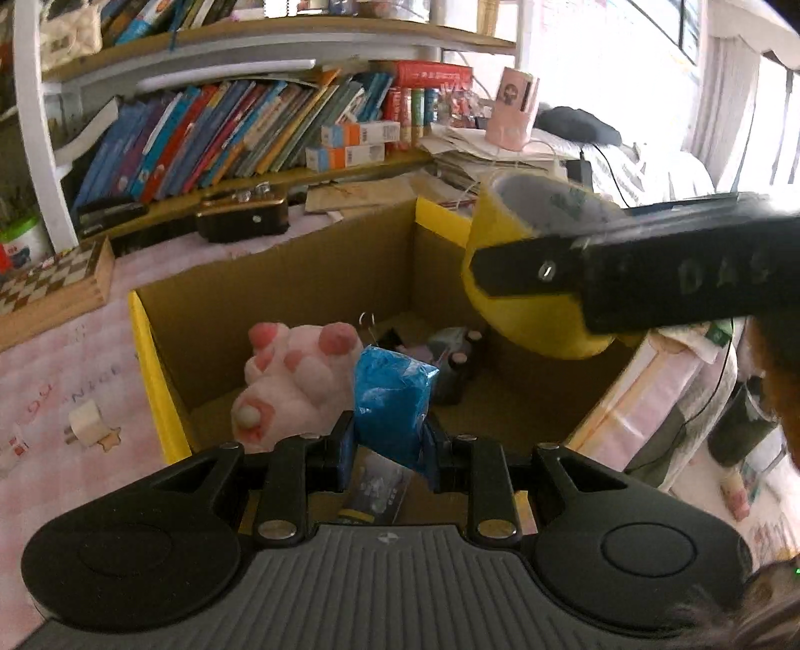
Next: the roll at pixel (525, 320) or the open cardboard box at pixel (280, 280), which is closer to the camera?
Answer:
roll
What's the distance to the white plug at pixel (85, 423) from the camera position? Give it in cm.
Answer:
22.0
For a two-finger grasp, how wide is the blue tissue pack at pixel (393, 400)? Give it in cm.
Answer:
2.6
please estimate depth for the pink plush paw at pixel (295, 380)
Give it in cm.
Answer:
21.1
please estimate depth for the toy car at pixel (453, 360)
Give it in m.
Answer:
0.259
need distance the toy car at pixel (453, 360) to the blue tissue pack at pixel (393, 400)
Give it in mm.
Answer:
139
